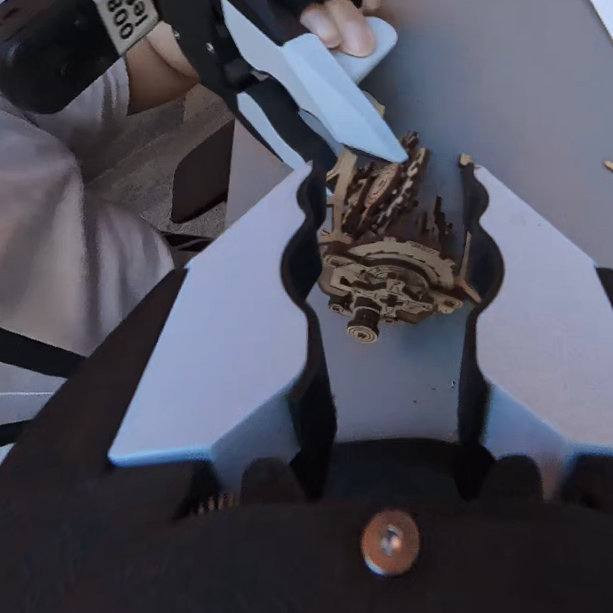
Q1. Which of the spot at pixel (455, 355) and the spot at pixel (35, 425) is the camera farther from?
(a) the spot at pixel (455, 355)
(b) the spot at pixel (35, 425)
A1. a

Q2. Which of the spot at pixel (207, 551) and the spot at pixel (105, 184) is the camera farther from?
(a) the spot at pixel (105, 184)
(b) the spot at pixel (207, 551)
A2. a

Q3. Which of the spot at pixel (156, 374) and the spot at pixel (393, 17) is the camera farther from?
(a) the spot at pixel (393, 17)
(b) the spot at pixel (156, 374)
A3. a

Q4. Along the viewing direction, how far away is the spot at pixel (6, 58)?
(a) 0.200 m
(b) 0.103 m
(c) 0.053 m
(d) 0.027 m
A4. a

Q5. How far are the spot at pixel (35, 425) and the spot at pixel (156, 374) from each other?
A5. 0.015 m

